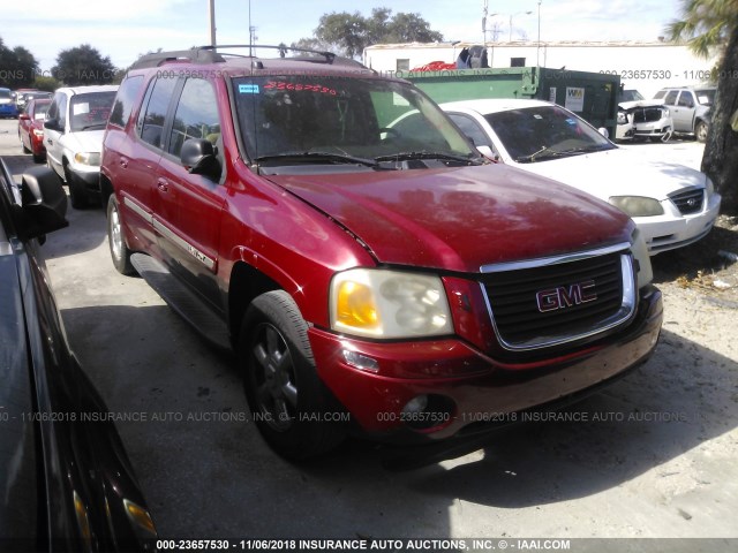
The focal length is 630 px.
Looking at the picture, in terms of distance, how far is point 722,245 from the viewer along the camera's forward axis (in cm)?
629

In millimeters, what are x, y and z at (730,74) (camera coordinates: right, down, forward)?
(3699, -2071, 6465)

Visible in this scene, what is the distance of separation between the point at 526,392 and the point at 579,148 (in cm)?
473

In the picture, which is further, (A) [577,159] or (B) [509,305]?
(A) [577,159]

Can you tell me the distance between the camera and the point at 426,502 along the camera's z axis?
284 centimetres

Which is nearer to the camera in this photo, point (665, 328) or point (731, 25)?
point (665, 328)

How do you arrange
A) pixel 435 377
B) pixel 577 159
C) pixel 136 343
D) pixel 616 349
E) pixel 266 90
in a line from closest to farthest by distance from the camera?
1. pixel 435 377
2. pixel 616 349
3. pixel 266 90
4. pixel 136 343
5. pixel 577 159

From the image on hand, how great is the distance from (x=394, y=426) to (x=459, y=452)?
31cm

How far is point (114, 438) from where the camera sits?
6.74 feet

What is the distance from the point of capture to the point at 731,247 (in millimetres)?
6246

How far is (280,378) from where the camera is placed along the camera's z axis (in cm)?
296

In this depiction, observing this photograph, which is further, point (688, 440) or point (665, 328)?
point (665, 328)

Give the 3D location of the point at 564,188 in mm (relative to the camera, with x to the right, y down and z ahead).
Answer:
(1104, -498, 3568)

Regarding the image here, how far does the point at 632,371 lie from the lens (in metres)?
3.10

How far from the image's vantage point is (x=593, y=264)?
2865 millimetres

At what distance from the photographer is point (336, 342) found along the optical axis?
2.50 meters

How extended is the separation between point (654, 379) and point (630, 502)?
137cm

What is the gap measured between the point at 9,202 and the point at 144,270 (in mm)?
1726

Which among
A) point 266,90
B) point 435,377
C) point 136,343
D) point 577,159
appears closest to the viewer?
point 435,377

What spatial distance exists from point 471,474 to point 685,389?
171 centimetres

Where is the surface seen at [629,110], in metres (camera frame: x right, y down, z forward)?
(8.15, -5.22, 19.80)

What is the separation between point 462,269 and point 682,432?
1.84 metres

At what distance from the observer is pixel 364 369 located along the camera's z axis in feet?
7.95
